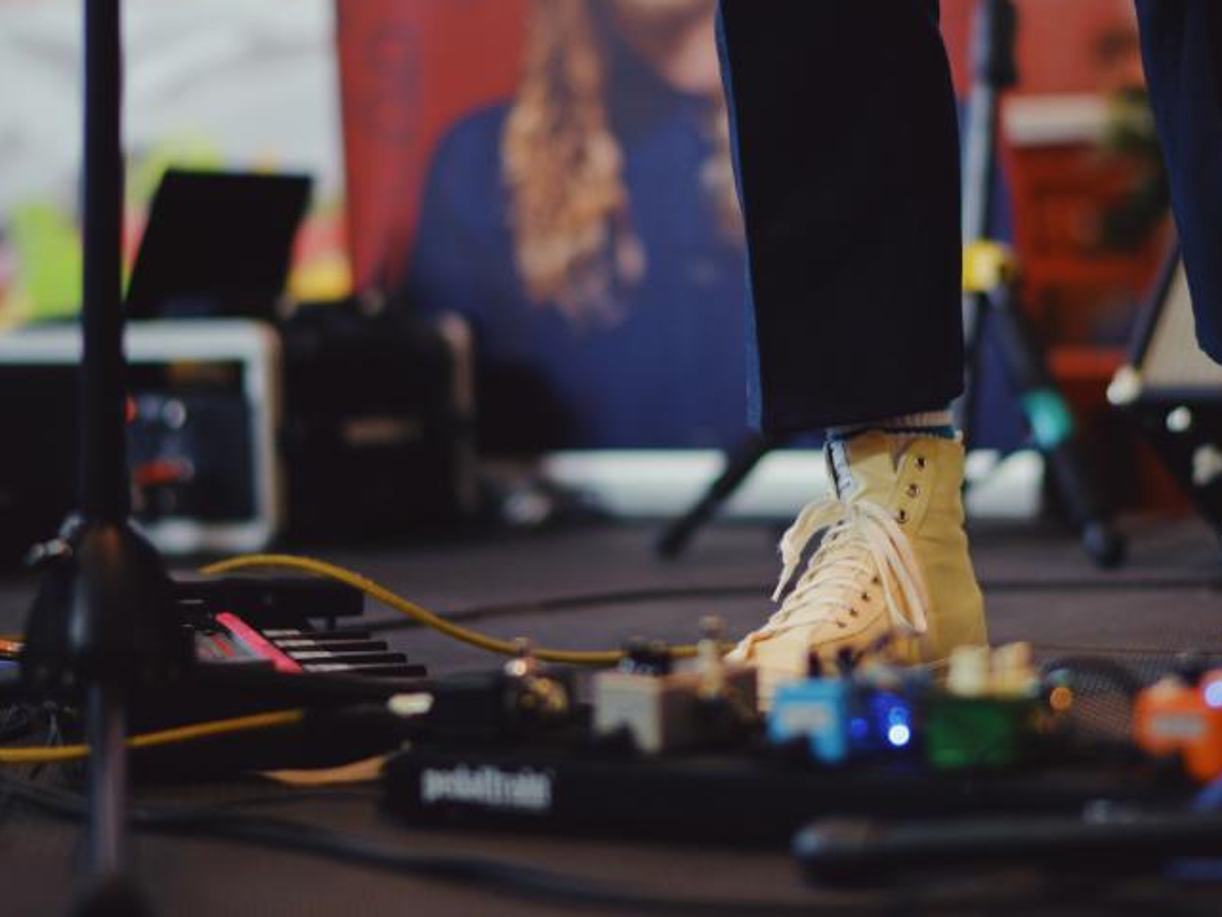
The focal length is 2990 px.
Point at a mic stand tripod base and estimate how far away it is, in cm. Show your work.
Location: (98, 675)
Edge pixels: (104, 520), (107, 916)
Apparent size = √((107 - 104)² + (916 - 520)²) = 396 px
True size ≈ 20.8 cm
Depth = focal length · true size / apparent size = 2990 · 20.8 / 396 = 157.1 cm
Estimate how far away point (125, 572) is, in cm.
158.6
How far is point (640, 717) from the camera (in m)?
1.572
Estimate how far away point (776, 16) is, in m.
1.787
